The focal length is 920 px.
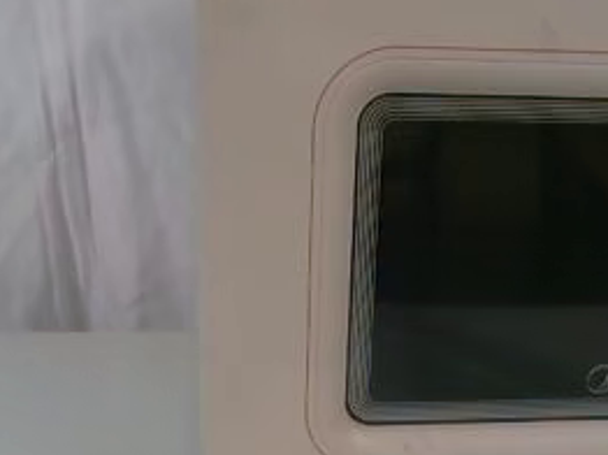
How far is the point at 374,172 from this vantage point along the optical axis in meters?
0.319

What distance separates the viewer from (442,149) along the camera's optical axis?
12.60 inches

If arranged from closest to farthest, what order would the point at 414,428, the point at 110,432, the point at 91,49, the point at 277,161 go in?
the point at 277,161 → the point at 414,428 → the point at 110,432 → the point at 91,49

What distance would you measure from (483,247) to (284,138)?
0.085 metres

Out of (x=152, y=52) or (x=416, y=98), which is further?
(x=152, y=52)

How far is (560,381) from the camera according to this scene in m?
0.354

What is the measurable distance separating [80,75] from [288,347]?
391 mm

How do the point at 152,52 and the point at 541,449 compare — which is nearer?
the point at 541,449

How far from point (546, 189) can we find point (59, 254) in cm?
45.2

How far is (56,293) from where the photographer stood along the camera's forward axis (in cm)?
69.9

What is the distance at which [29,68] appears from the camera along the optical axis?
656mm

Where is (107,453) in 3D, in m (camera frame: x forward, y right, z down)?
(0.473, -0.102, 0.118)

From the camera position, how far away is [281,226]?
0.316 meters

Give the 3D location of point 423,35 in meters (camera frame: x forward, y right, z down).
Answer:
(0.301, 0.038, -0.061)

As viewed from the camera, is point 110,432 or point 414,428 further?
point 110,432

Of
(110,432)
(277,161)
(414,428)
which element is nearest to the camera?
(277,161)

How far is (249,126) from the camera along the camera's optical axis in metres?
0.304

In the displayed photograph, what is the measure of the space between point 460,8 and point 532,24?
0.025m

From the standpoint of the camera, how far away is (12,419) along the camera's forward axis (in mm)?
510

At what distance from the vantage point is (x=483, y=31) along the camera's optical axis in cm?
30.3

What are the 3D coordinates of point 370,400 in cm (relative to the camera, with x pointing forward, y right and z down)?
(34.6, 2.5, 6.6)

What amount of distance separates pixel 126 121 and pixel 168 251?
100 mm

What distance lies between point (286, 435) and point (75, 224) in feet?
1.276
